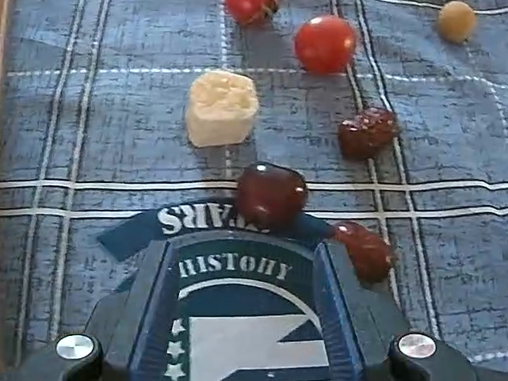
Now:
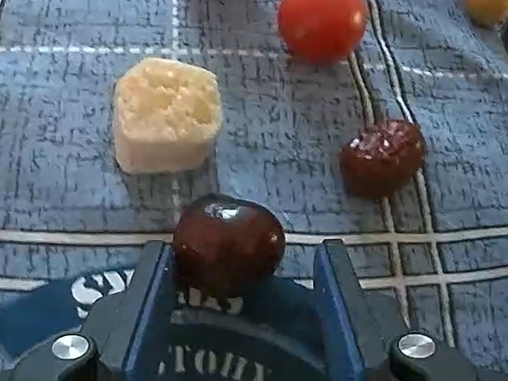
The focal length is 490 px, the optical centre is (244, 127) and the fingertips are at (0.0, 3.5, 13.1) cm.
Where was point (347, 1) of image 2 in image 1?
[343, 32]
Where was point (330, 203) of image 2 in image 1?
[331, 164]
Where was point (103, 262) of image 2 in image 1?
[179, 199]
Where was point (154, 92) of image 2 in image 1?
[214, 92]
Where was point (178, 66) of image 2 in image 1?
[229, 75]
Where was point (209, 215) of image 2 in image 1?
[254, 175]
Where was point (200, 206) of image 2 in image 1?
[249, 170]
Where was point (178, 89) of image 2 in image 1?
[229, 89]
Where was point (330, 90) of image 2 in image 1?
[332, 92]
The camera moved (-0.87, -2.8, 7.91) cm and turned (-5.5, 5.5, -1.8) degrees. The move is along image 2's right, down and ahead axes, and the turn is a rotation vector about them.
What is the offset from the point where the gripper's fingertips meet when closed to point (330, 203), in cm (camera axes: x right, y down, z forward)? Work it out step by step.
In image 1: (331, 164)
Lens distortion: small
Without the rotation = (331, 164) rotated by (5.5, -5.5, 1.8) degrees = (282, 119)
Disparity in y = 119 − 203 = -84 px
Pixels from centre = 119 − 127 = -8 px
Depth = (focal length × move down − pixels from centre × move ahead) ÷ disparity = (490 × (-2.8) − (-8) × 7.91) ÷ (-84) = (-1372 − (-63.28)) ÷ (-84) = -1308.72 ÷ (-84) = 15.6 cm
Right of the camera = (x − centre x) × depth ÷ focal length = (330 − 244) × 15.6 ÷ 490 = 2.7 cm
Down from the camera = (y − centre y) × depth ÷ focal length = (203 − 127) × 15.6 ÷ 490 = 2.4 cm
Offset = (right, down, depth) − fingertips = (2.7, 2.4, 15.6) − (0.0, 3.5, 13.1) = (2.7, -1.1, 2.5) cm
Between the fingers? no
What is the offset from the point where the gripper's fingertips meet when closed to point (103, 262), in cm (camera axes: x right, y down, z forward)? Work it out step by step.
In image 1: (179, 199)
Lens distortion: noticeable, but triangulation still works here
Without the rotation = (179, 199) rotated by (5.5, -5.5, 1.8) degrees = (130, 149)
Disparity in y = 149 − 262 = -113 px
Pixels from centre = 149 − 127 = 22 px
Depth = (focal length × move down − pixels from centre × move ahead) ÷ disparity = (490 × (-2.8) − 22 × 7.91) ÷ (-113) = (-1372 − 174.02) ÷ (-113) = -1546.02 ÷ (-113) = 13.7 cm
Right of the camera ≈ -4.1 cm
Down from the camera ≈ 4.0 cm
Offset = (right, down, depth) − fingertips = (-4.1, 4.0, 13.7) − (0.0, 3.5, 13.1) = (-4.1, 0.5, 0.6) cm
Between the fingers? maybe
